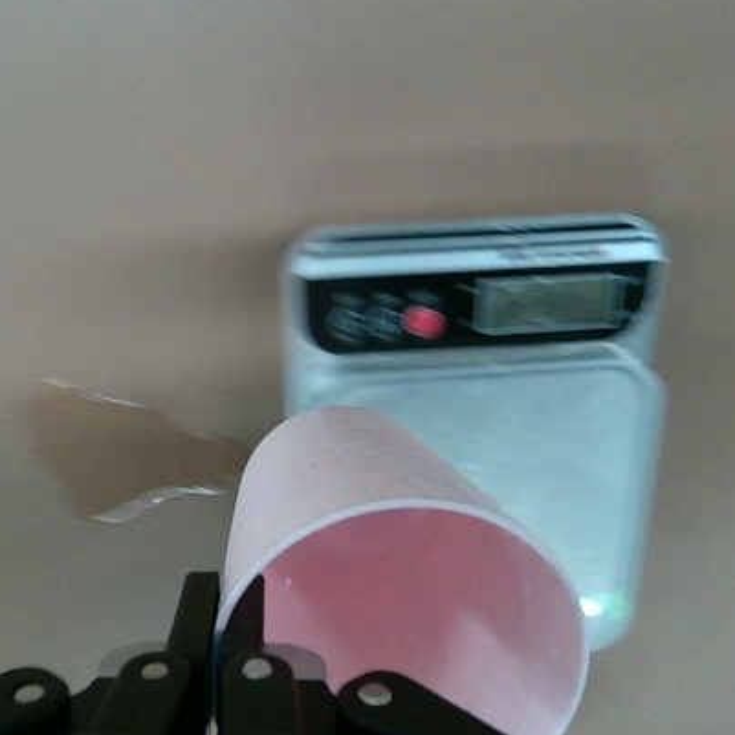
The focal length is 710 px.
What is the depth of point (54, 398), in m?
0.306
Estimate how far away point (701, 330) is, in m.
0.310
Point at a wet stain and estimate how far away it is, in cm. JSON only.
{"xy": [116, 460], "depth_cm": 31.8}
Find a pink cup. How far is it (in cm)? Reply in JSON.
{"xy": [409, 607], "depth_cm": 20.2}
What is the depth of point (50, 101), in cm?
26.3
